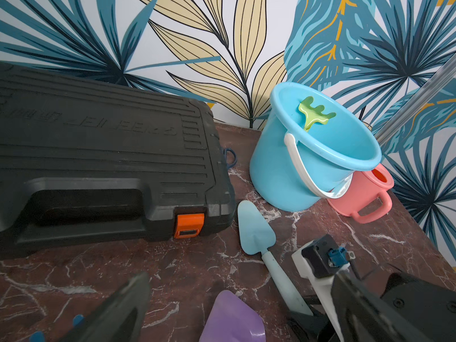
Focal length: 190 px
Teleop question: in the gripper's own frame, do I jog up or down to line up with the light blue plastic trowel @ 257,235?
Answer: down
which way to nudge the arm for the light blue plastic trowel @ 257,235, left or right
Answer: right
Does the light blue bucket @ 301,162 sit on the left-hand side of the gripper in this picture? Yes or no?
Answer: no
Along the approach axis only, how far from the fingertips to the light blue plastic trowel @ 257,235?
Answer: ~0.199 m
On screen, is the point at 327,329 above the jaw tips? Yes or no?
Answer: no
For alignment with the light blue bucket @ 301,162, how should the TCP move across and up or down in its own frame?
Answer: right by 0.087 m and down by 0.026 m
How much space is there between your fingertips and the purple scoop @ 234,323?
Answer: ~0.205 m
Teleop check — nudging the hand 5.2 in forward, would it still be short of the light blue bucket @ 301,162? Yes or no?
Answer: yes
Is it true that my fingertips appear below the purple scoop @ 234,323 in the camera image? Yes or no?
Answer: no
